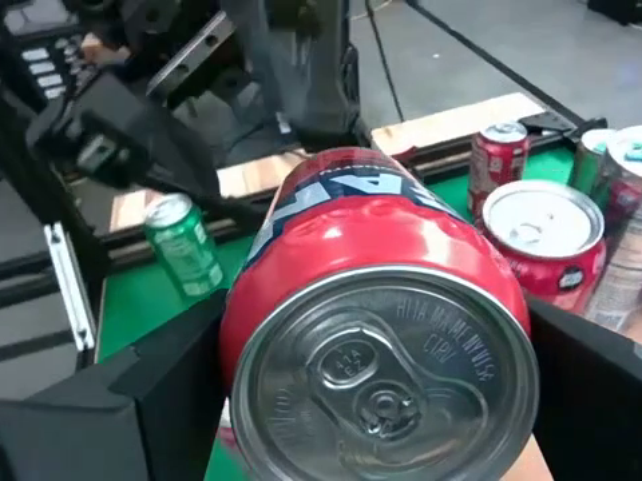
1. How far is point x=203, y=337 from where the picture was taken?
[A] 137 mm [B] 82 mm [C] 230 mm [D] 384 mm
[B] 82 mm
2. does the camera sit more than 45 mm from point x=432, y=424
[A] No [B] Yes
[B] Yes
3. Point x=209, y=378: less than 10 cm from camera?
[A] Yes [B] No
[A] Yes
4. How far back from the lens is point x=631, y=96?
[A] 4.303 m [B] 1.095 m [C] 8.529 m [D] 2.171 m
[D] 2.171 m
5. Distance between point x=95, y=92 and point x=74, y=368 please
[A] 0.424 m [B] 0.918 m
[A] 0.424 m
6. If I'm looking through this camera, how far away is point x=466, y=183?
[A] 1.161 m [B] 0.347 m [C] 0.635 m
[C] 0.635 m
